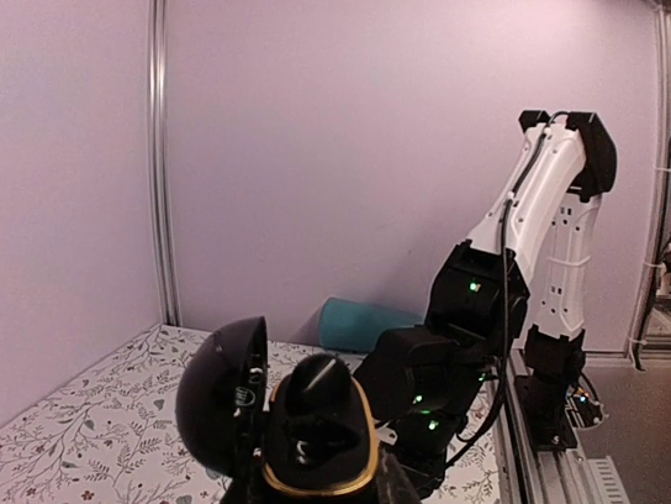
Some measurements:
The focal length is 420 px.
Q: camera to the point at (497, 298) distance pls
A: 329 millimetres
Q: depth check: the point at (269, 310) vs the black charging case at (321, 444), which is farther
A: the point at (269, 310)
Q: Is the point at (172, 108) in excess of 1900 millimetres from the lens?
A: no
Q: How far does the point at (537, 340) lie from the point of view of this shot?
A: 533 millimetres
